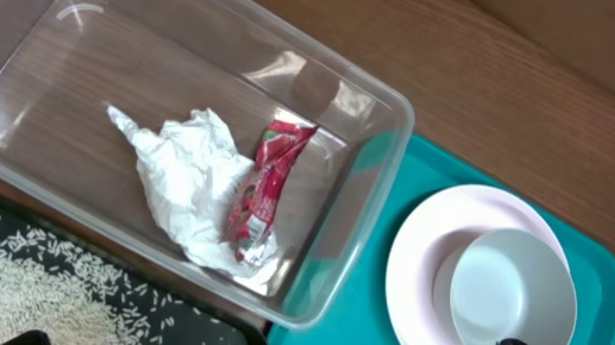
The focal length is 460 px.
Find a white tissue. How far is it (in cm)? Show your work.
Pixel: (193, 168)
Edge pixels: (152, 215), (244, 175)
Apparent span = sqrt((244 - 152)^2 + (215 - 175)^2) = 100 px
Actual span ≈ 8.1 cm
Depth = focal length * actual span / apparent span = 460 * 8.1 / 100 = 37.3 cm
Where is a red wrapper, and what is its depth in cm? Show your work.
Pixel: (287, 137)
Edge pixels: (244, 180), (279, 194)
Apparent span = sqrt((279 - 244)^2 + (194 - 180)^2) = 38 px
Actual span ≈ 3.1 cm
Depth = focal length * actual span / apparent span = 460 * 3.1 / 38 = 37.5 cm
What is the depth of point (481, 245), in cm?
41.3
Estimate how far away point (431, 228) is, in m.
0.419
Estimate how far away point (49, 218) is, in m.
0.359
